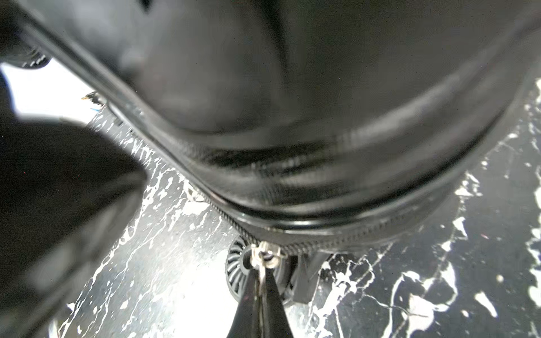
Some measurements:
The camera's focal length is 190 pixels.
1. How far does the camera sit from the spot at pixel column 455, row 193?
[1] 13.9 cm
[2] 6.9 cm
[1]
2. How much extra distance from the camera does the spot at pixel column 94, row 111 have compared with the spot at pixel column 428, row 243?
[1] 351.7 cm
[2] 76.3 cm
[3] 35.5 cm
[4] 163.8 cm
[3]
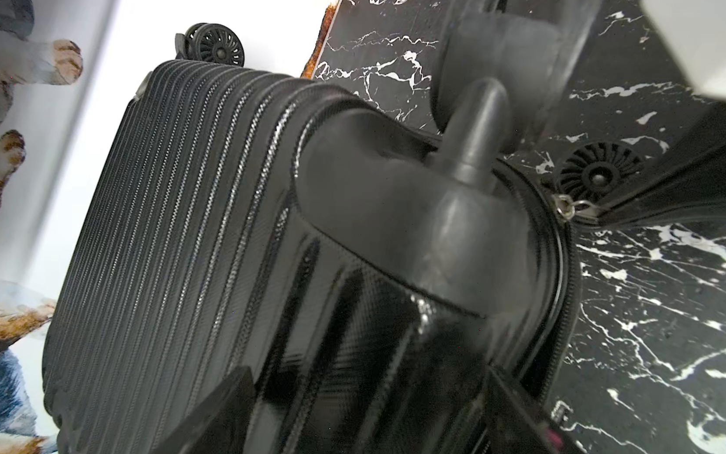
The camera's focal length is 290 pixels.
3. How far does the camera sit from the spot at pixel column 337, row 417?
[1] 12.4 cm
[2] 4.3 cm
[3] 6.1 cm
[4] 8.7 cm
[4]
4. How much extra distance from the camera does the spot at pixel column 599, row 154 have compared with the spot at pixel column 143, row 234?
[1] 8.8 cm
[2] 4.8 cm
[2]
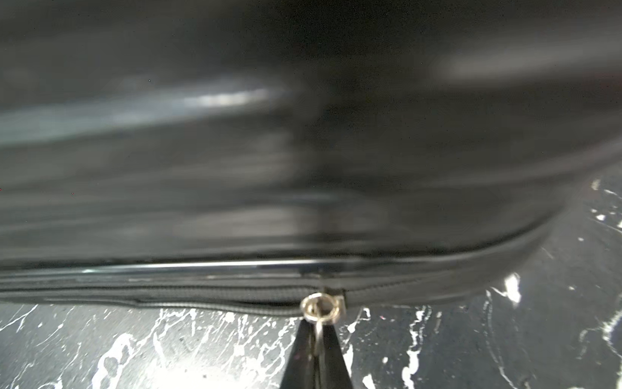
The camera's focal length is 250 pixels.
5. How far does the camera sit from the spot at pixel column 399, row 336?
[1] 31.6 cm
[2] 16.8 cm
[2]
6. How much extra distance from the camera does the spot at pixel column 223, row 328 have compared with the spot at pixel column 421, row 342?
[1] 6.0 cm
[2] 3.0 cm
[2]
